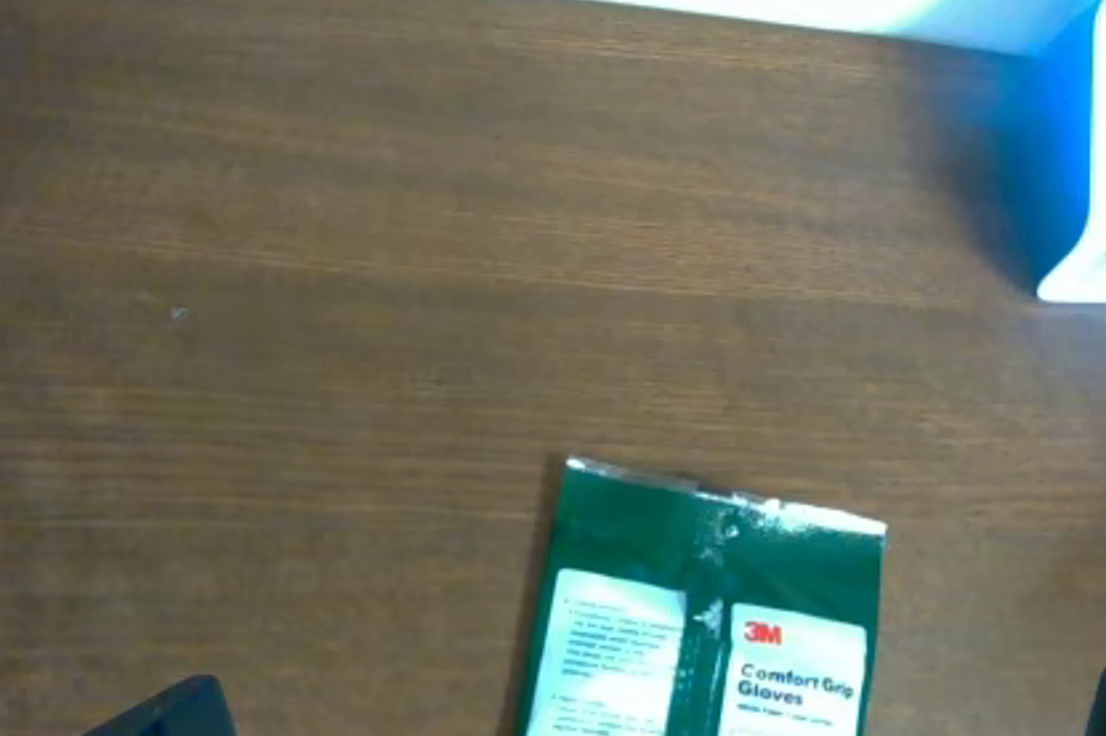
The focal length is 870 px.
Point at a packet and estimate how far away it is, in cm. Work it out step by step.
Pixel: (697, 689)
Edge pixels: (527, 673), (860, 728)
Span in the image = √((860 − 527)² + (728 − 673)²) = 338 px
Real span ≈ 13.5 cm
Depth = focal length × real span / span in the image = 870 × 13.5 / 338 = 34.7 cm
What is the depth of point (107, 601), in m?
0.308
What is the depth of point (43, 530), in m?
0.310
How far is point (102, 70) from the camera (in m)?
0.358
